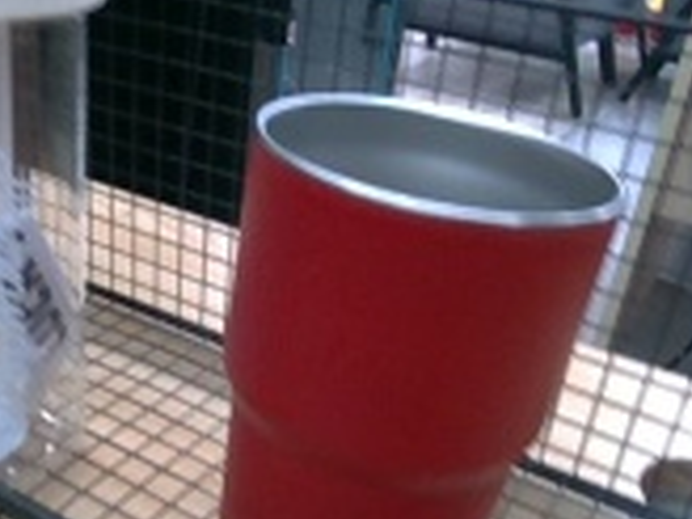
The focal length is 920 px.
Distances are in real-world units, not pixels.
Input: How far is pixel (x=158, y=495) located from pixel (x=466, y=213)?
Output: About 172 mm apart.
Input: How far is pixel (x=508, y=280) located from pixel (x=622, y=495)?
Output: About 173 mm apart.
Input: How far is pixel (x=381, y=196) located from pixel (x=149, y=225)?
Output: About 340 mm apart.
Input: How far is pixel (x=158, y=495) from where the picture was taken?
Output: Depth: 298 mm.
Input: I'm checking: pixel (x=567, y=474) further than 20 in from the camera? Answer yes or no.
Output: No.
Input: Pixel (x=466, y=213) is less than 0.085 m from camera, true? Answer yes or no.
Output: No.
